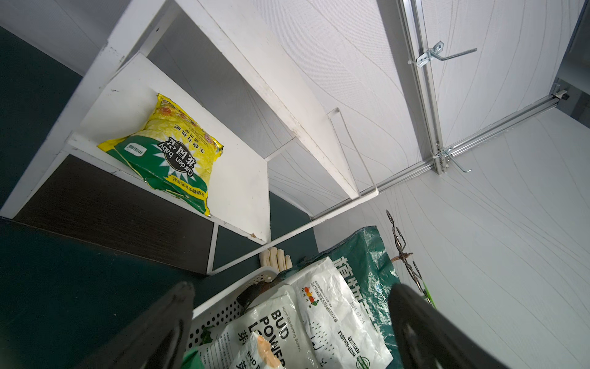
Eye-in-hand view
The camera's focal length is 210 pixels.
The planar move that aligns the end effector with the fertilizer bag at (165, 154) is 135 mm to the left and 10 mm up.
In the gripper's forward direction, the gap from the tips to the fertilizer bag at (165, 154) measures 147 mm.
